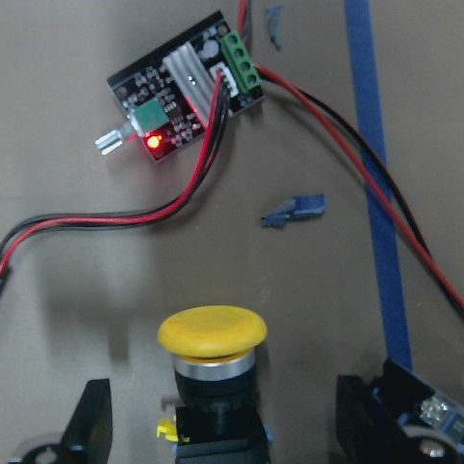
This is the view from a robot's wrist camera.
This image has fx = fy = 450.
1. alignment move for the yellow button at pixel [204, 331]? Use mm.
Left by 6mm; up by 25mm
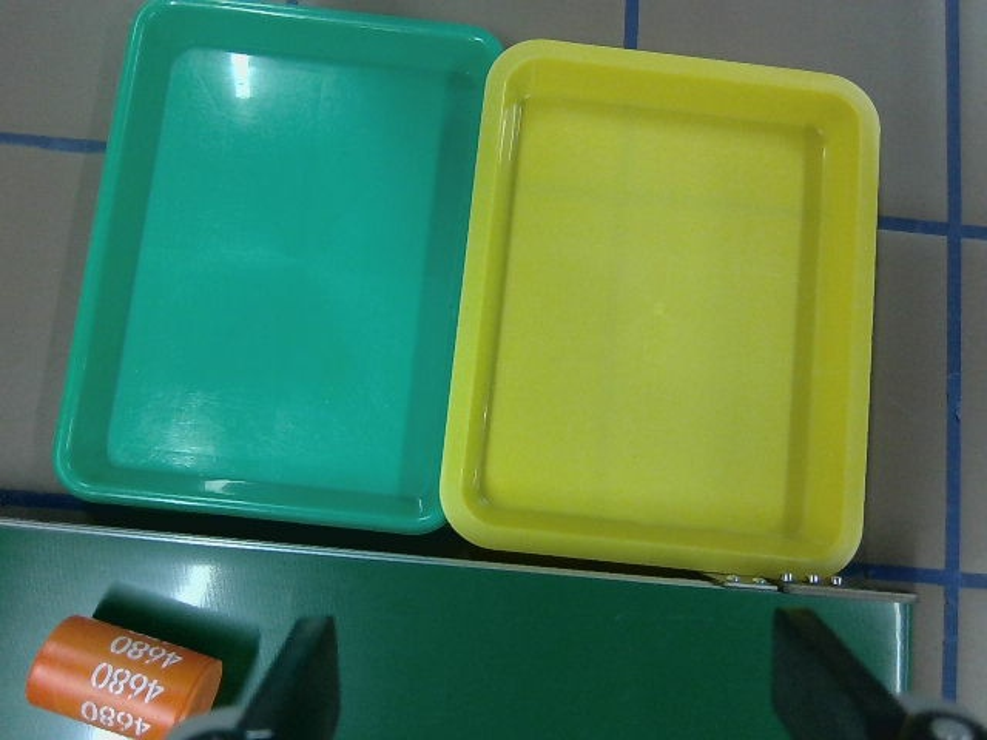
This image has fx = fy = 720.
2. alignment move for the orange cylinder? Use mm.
Left by 196mm; down by 122mm
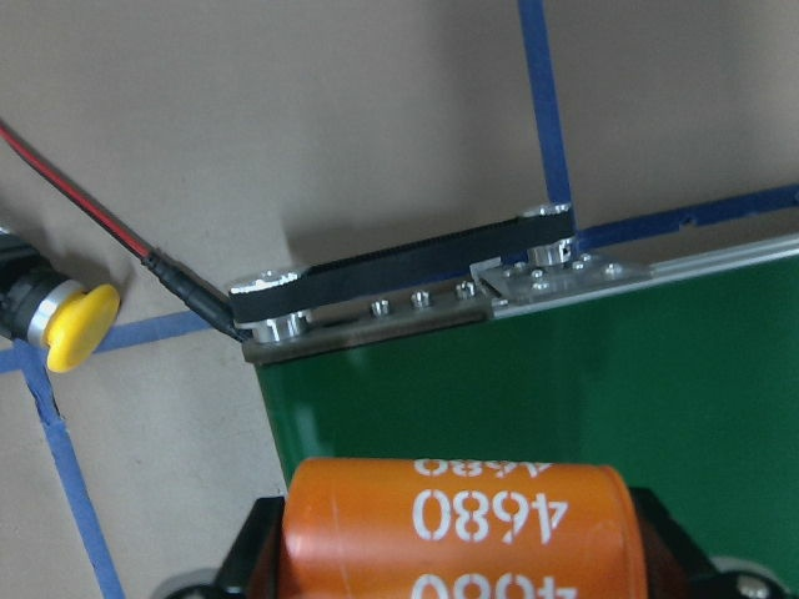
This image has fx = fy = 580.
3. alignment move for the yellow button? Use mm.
Left by 133mm; up by 45mm
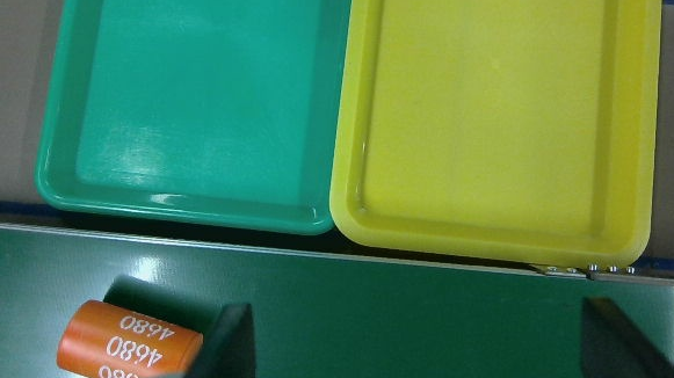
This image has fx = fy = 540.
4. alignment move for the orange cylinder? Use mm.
Left by 180mm; down by 115mm
